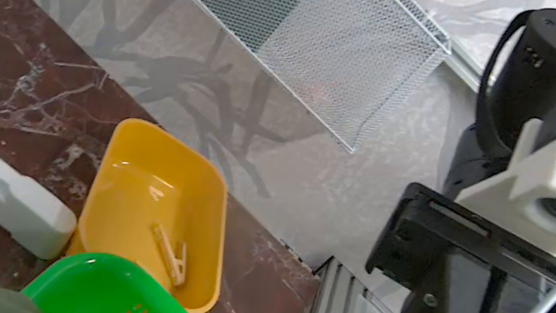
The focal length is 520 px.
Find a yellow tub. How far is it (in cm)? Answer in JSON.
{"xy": [159, 183], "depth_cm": 70.6}
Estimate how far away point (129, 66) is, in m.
0.88
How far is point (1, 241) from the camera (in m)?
0.51
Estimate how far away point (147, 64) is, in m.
0.87
